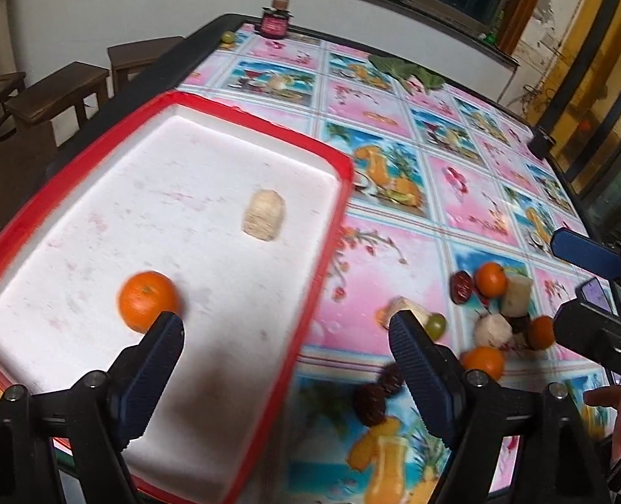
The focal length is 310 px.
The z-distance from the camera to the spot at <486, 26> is 1066 mm.
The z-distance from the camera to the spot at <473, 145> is 469 mm.
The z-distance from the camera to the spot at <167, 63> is 373 mm.
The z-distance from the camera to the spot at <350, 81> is 476 mm.
